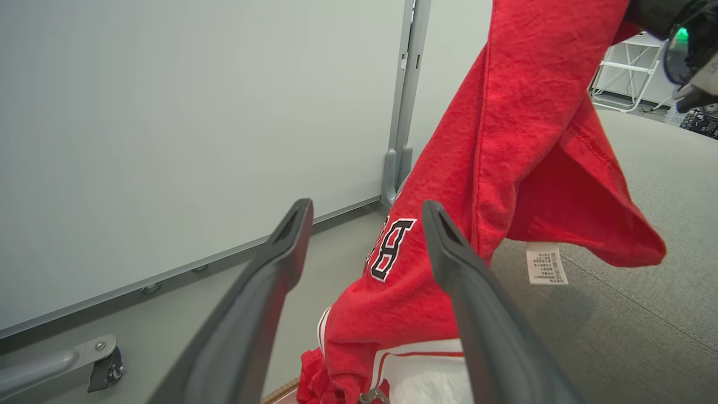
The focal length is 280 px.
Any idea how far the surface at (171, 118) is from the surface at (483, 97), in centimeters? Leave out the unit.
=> 50.6
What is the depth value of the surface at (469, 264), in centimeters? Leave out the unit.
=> 7.7
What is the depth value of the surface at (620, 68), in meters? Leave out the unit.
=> 2.827
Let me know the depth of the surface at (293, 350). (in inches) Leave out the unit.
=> 21.1
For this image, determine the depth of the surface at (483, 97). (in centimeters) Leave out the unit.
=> 17.9
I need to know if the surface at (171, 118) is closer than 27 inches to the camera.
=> Yes
